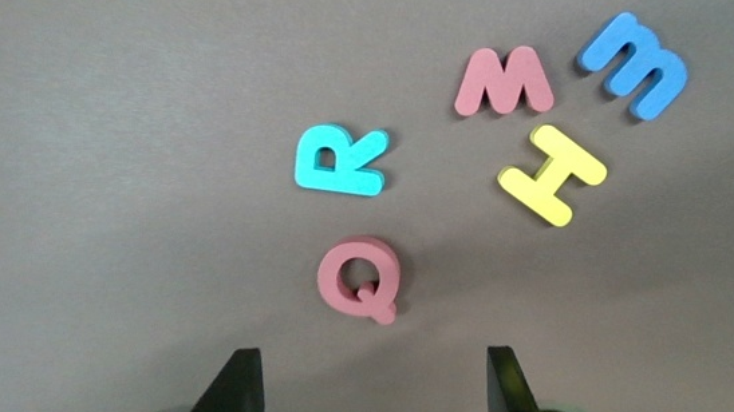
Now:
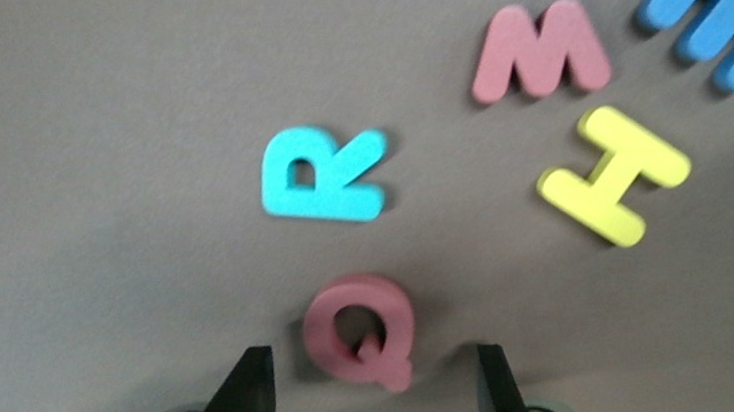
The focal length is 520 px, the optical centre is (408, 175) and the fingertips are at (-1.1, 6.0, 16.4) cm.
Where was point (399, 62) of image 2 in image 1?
[402, 80]
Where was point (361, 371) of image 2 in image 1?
[359, 307]
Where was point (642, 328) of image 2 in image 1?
[568, 288]
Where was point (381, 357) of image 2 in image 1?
[374, 298]
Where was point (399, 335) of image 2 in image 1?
[389, 282]
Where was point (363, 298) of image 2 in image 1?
[364, 253]
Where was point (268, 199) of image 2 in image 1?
[299, 176]
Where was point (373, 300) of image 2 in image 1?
[370, 255]
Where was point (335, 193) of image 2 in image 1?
[349, 174]
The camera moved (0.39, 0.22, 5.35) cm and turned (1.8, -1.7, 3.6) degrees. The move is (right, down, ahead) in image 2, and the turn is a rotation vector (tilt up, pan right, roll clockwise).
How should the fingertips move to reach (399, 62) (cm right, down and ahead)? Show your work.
In image 1: (402, 80)
Lens distortion: small
Corrected for the turn = (402, 80) rotated by (-1.8, 1.7, -3.6) degrees = (412, 97)
Parallax in y = 97 − 62 = 35 px
Pixels from centre = 97 − 175 = -78 px
Depth = (focal length × move down − pixels from centre × move ahead) / parallax = (520 × 0.22 − (-78) × 5.35) / 35 = (114.4 − (-417.3)) / 35 = 531.7 / 35 = 15.2 cm
Right of the camera = (x − centre x) × depth / focal length = (399 − 408) × 15.2 / 520 = -0.3 cm
Down from the camera = (y − centre y) × depth / focal length = (62 − 175) × 15.2 / 520 = -3.3 cm
Offset = (right, down, depth) − fingertips = (-0.3, -3.3, 15.2) − (-1.1, 6.0, 16.4) = (0.8, -9.3, -1.2) cm
If I closed now, would that point be between the fingertips? no
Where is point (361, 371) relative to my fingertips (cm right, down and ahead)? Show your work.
In image 1: (359, 307)
Lens distortion: small
Corrected for the turn = (359, 307) rotated by (-1.8, 1.7, -3.6) degrees = (383, 327)
Parallax in y = 327 − 371 = -44 px
Pixels from centre = 327 − 175 = 152 px
Depth = (focal length × move down − pixels from centre × move ahead) / parallax = (520 × 0.22 − 152 × 5.35) / (-44) = (114.4 − 813.2) / (-44) = -698.8 / (-44) = 15.9 cm
Right of the camera = (x − centre x) × depth / focal length = (361 − 408) × 15.9 / 520 = -1.4 cm
Down from the camera = (y − centre y) × depth / focal length = (371 − 175) × 15.9 / 520 = 6.0 cm
Offset = (right, down, depth) − fingertips = (-1.4, 6.0, 15.9) − (-1.1, 6.0, 16.4) = (-0.3, 0.0, -0.5) cm
If I closed now, would that point be between the fingertips? yes
